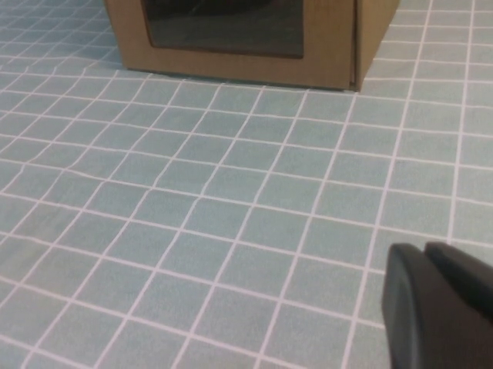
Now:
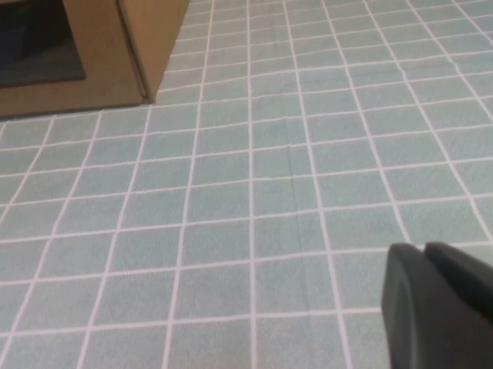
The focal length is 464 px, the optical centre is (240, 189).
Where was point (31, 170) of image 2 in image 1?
[238, 136]
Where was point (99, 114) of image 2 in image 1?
[305, 93]
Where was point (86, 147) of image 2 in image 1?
[289, 124]
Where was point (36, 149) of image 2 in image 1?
[244, 116]
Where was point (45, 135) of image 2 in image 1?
[253, 104]
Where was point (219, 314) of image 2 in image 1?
hidden
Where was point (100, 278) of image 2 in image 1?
[292, 256]
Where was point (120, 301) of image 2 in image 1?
[309, 284]
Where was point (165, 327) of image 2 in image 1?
[349, 321]
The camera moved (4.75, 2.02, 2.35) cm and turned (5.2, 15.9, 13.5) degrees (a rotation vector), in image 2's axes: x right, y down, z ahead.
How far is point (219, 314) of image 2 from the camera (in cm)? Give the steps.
In image 1: hidden, so can't triangulate
Estimated depth ≈ 25.4 cm
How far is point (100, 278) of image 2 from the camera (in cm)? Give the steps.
In image 1: (292, 256)
Lens distortion: small
Corrected for the turn = (292, 256) rotated by (-5.2, -15.9, -13.5) degrees = (183, 301)
Shift in x = 183 - 100 = 83 px
Pixels from centre = 183 - 240 = -57 px
Depth = (focal length · move right - pixels from centre · move ahead) / shift = (464 · 4.75 - (-57) · 2.35) / 83 = (2204 - (-133.95)) / 83 = 2337.95 / 83 = 28.2 cm
